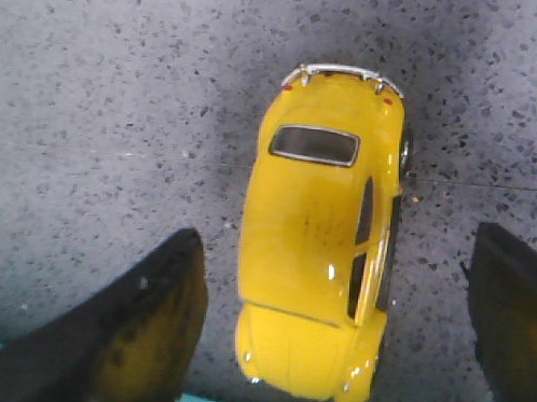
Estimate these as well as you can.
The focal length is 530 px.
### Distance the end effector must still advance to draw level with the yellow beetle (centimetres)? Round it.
Roughly 3 centimeters ahead of the tips.

